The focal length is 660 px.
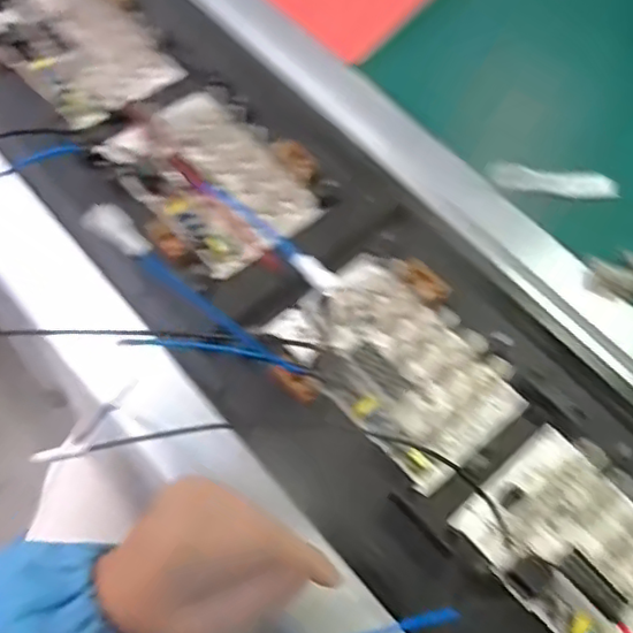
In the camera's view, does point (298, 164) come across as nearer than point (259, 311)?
No

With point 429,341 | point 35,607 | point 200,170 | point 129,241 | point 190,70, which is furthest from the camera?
point 190,70

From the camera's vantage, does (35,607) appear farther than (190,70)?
No

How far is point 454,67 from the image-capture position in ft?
1.78

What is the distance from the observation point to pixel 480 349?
40.9 cm

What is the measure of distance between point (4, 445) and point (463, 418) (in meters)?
1.03

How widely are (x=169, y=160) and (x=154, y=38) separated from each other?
0.13m

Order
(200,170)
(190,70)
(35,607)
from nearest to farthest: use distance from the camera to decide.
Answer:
(35,607)
(200,170)
(190,70)

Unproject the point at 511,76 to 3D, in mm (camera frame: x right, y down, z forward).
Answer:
(148, -181, 540)

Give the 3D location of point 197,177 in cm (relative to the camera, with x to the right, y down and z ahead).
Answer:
(-8.1, -9.1, 45.1)

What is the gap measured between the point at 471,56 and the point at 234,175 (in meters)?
0.22

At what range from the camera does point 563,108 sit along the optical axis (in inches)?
21.43

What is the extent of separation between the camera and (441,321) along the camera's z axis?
41.4 centimetres

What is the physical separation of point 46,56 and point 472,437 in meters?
0.41

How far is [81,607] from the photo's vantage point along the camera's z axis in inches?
12.00

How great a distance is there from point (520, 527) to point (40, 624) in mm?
256

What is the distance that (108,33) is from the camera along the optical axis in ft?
1.72

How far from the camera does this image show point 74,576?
31.2cm

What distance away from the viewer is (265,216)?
45.3 centimetres

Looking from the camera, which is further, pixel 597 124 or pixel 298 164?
pixel 597 124

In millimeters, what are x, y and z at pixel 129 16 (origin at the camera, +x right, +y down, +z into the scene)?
(-145, -228, 525)

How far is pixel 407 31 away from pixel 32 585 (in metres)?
0.47

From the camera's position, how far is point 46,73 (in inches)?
19.19
